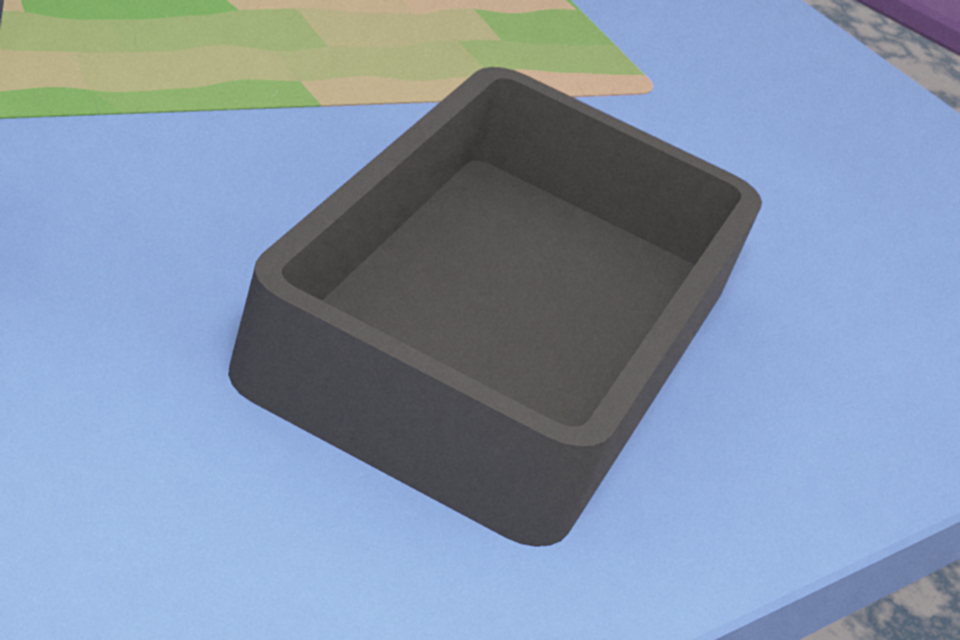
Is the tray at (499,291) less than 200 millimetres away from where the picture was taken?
no
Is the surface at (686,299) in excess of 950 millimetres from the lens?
no
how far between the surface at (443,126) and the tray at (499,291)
~58 millimetres
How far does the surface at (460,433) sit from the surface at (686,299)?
~100 millimetres
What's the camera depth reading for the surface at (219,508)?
~460 millimetres
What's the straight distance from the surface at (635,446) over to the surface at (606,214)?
~121 millimetres
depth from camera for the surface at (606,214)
~625 millimetres
